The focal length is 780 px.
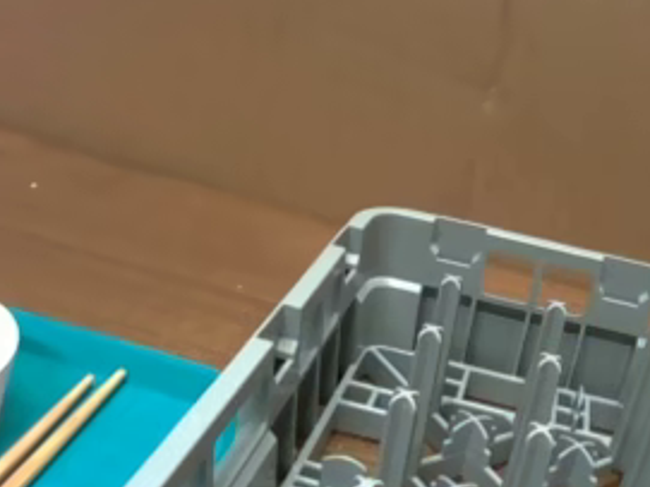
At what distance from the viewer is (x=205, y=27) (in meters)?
0.68

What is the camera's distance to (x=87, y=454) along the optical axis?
14.97 inches

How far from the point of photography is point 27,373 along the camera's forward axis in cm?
43.5

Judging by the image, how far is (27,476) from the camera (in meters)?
0.36

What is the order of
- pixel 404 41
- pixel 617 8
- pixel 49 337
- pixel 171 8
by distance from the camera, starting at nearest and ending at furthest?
pixel 49 337
pixel 617 8
pixel 404 41
pixel 171 8

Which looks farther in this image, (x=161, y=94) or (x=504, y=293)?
(x=161, y=94)

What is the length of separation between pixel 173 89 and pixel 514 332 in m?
0.41

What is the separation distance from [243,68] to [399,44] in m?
0.14

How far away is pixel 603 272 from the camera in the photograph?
40.9 cm

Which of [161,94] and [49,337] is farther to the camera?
[161,94]

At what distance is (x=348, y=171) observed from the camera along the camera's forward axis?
667mm

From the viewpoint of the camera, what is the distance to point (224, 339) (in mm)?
489

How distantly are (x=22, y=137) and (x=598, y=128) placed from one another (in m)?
0.53

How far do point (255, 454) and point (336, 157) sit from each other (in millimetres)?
397

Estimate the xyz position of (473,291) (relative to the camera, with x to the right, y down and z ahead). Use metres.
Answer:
(0.084, 0.027, 0.432)

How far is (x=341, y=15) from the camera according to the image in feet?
2.05

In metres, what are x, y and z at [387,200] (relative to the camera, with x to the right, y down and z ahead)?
(0.054, -0.036, 0.661)

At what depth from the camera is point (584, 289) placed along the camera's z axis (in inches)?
17.62

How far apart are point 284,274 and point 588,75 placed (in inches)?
10.60

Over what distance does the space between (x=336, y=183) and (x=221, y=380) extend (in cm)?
41.6

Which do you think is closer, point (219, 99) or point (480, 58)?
point (480, 58)

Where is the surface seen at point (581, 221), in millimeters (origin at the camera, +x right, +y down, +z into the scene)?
(203, -18, 595)

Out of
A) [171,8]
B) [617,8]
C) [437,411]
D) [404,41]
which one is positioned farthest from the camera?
[171,8]
